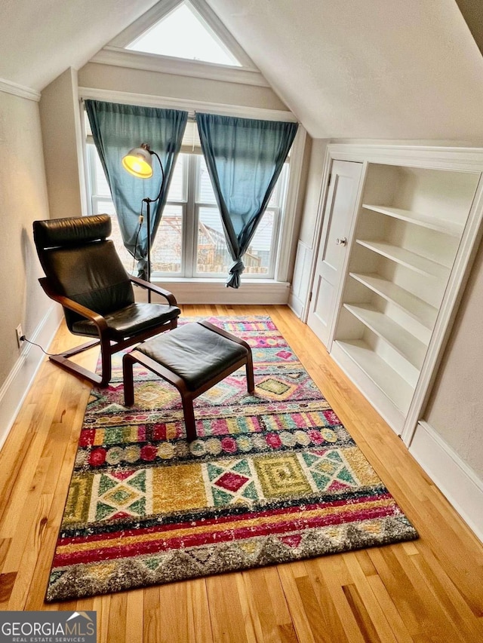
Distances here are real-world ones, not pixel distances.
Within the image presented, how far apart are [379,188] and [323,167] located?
732 mm

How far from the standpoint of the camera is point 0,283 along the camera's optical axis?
6.77ft

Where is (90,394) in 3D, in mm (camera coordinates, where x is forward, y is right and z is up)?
(2445, -973, -471)

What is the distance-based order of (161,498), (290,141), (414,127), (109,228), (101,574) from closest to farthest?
(101,574), (161,498), (414,127), (109,228), (290,141)

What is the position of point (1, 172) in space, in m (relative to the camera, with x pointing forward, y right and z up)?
(2.11, -1.33, 0.82)

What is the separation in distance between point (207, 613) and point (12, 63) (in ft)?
8.76

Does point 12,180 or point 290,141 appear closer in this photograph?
point 12,180

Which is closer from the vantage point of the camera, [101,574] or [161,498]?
[101,574]

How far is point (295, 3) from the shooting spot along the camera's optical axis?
77.4 inches

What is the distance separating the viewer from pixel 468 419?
5.99 feet

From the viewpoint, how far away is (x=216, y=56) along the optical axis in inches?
125

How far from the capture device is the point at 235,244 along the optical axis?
146 inches

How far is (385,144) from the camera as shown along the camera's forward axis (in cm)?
245

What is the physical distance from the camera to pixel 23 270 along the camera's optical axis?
2463 millimetres

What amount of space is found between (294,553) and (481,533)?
860mm

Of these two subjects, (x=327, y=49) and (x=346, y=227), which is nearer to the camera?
(x=327, y=49)

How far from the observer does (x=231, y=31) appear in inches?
119

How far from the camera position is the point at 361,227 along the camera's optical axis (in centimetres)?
286

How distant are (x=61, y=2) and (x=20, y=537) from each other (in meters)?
2.33

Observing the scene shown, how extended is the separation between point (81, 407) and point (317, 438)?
1438 millimetres

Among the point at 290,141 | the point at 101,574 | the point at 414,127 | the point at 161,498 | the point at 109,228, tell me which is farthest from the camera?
the point at 290,141

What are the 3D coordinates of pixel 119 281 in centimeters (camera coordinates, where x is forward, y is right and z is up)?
(288, -92, 30)

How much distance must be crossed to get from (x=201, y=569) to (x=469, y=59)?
222 centimetres
